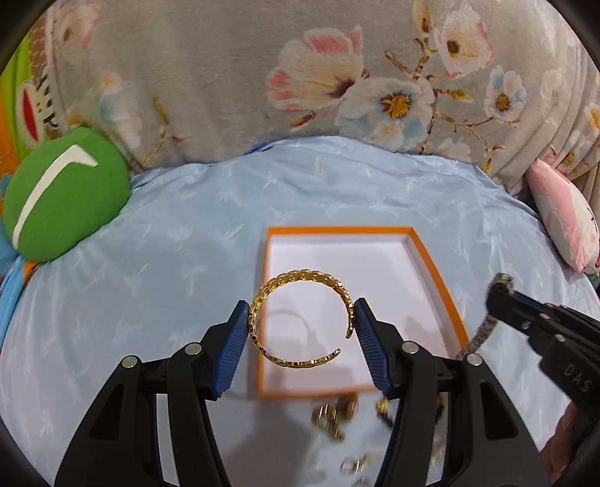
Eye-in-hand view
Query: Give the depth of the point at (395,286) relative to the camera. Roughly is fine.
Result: It's roughly 27 cm from the lens.
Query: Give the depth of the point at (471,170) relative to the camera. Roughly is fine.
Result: It's roughly 48 cm from the lens.
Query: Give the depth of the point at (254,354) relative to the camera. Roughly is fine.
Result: It's roughly 20 cm from the lens.
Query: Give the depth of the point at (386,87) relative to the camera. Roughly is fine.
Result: It's roughly 35 cm from the lens.
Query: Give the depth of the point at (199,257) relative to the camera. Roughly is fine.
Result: It's roughly 29 cm from the lens.
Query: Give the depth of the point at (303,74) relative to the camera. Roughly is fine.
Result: It's roughly 33 cm from the lens.
